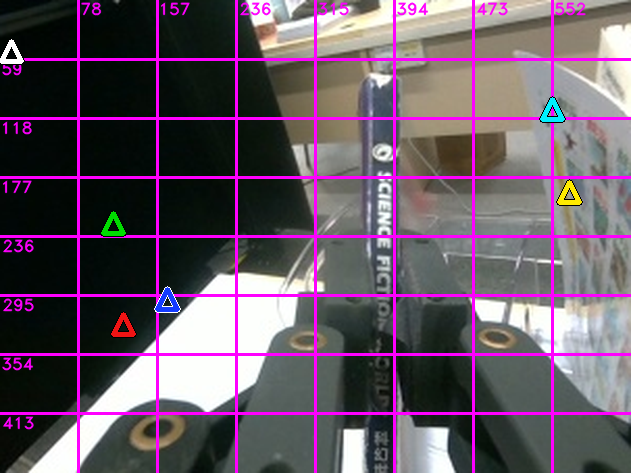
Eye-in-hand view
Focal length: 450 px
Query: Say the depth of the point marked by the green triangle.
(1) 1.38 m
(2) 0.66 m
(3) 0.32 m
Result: 1
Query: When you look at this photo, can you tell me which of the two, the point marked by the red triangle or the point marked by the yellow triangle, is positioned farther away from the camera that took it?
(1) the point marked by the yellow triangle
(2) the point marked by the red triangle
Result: 2
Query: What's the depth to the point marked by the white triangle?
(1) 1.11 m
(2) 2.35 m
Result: 1
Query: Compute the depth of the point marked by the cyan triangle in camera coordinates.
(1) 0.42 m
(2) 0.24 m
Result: 2
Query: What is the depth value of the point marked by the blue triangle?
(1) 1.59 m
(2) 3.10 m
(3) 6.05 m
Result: 1
